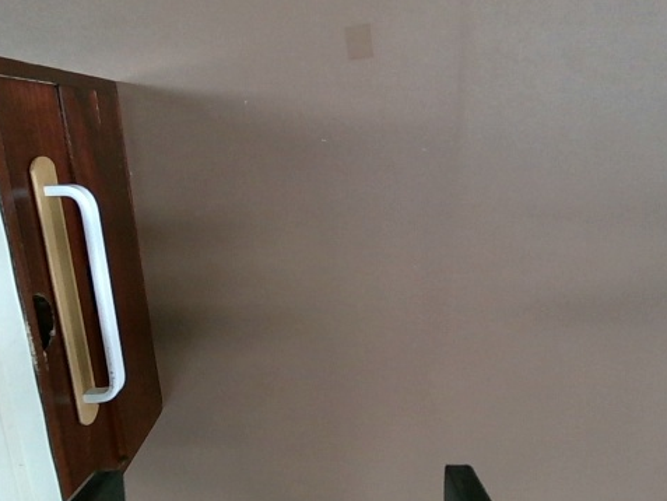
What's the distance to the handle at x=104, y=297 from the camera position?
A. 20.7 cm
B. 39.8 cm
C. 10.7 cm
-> B. 39.8 cm
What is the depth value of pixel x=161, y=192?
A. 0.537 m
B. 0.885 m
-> A. 0.537 m
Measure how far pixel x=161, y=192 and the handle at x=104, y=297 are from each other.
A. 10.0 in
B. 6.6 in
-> B. 6.6 in
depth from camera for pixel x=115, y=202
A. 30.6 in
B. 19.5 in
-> B. 19.5 in
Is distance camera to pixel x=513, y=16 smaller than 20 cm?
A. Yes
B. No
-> B. No
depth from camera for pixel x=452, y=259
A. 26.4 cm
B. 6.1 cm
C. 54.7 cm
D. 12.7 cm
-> C. 54.7 cm
